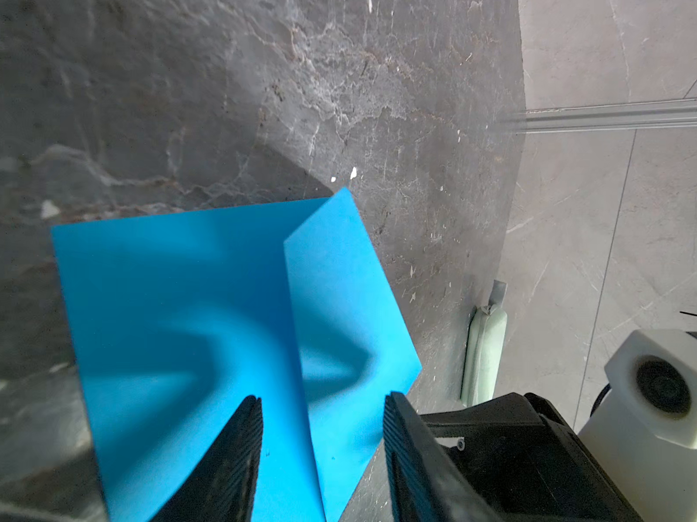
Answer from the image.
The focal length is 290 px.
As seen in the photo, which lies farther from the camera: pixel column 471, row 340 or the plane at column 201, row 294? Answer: pixel column 471, row 340
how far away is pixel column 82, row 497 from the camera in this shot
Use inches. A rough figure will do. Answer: 3 in
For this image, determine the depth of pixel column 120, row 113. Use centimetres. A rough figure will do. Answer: 6 cm
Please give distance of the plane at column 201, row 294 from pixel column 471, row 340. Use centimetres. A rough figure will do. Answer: 48 cm
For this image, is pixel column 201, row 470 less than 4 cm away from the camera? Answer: no
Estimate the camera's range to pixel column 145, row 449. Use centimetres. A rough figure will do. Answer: 8 cm
